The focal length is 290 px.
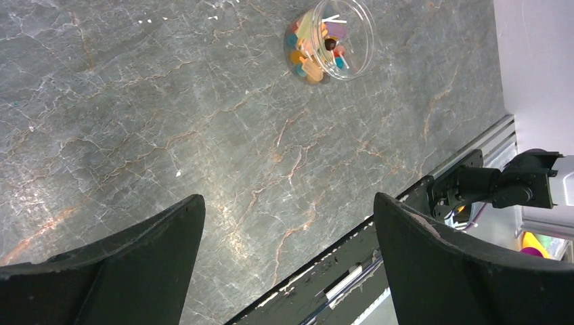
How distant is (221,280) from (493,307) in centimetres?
27.2

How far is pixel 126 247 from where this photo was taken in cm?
8.2

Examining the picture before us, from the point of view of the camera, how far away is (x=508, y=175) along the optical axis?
1.479 ft

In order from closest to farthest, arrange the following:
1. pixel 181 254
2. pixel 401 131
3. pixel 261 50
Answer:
pixel 181 254 < pixel 261 50 < pixel 401 131

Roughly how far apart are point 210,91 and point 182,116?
0.037 meters

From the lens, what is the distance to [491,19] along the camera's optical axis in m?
0.616

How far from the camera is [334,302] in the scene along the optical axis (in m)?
0.379

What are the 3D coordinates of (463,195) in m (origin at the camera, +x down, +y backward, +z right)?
(0.058, -0.525, 0.311)

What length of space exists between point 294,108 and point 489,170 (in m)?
0.384

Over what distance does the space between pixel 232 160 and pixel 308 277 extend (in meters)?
0.176

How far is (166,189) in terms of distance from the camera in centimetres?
25.9

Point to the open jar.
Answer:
[365, 40]

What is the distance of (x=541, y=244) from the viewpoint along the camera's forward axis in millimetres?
778

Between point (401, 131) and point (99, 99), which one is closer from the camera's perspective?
point (99, 99)

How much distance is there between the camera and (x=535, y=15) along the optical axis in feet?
1.962

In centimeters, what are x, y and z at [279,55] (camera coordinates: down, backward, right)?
(-11.8, -31.9, -1.3)

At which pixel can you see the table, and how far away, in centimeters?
[135, 101], 24.2 centimeters

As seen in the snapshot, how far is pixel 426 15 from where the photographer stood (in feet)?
1.569

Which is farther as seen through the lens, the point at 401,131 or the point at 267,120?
the point at 401,131
